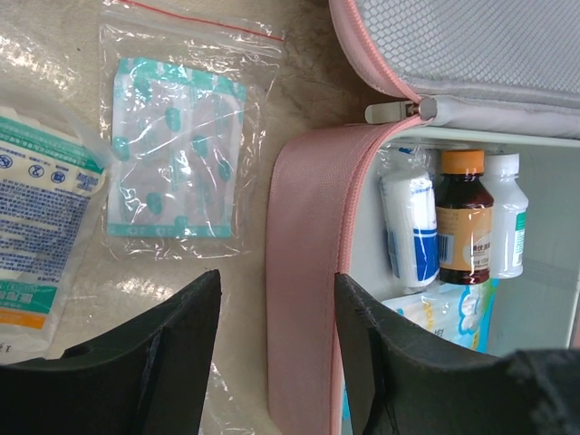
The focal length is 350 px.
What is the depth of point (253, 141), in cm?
20.8
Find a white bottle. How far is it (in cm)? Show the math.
Position in the image: (502, 167)
Endpoints: (501, 154), (513, 277)
Apparent span = √((513 - 501)² + (277 - 154)²) = 124 px
True span ≈ 10.0 cm
Depth = focal length · true span / apparent span = 350 · 10.0 / 124 = 28.2 cm
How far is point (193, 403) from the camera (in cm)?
10.5
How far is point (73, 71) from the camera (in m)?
0.160
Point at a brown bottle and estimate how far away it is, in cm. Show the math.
Position in the image: (464, 203)
Endpoints: (464, 150), (464, 284)
Apparent span = 284 - 150 = 134 px
True span ≈ 9.8 cm
Depth = focal length · true span / apparent span = 350 · 9.8 / 134 = 25.6 cm
